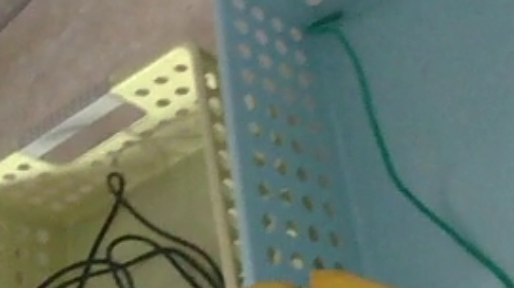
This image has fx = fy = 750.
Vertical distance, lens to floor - 32.4 cm
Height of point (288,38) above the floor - 3.1 cm
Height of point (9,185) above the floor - 6.4 cm
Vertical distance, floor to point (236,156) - 8.4 cm
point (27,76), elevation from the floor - 0.0 cm
